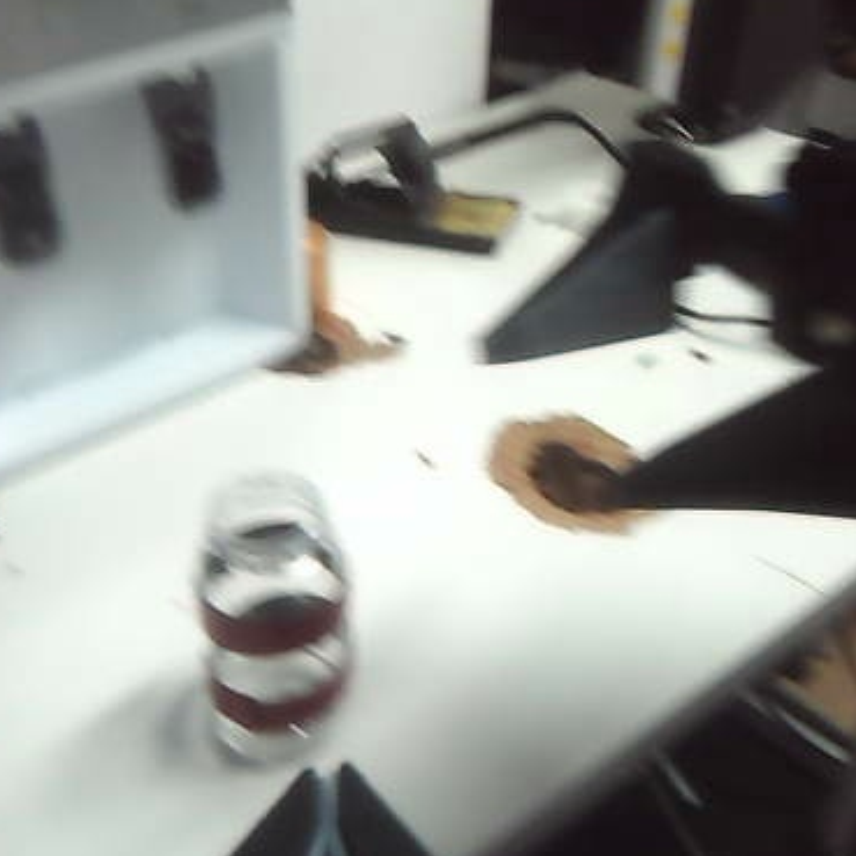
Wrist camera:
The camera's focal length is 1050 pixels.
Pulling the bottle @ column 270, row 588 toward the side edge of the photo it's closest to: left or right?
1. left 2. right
1
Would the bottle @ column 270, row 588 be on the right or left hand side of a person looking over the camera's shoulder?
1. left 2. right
1
